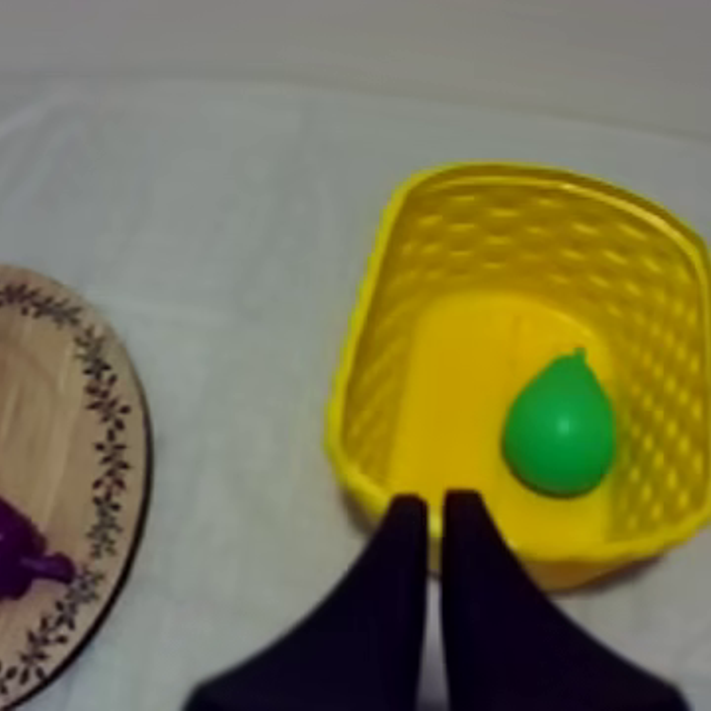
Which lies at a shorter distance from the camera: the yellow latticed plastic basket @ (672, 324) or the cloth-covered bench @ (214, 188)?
yellow latticed plastic basket
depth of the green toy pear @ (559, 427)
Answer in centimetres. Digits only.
39.5
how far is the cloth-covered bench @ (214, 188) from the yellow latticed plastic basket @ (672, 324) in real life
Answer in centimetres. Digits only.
32.0
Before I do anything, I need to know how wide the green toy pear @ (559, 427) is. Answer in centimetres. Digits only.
6.5
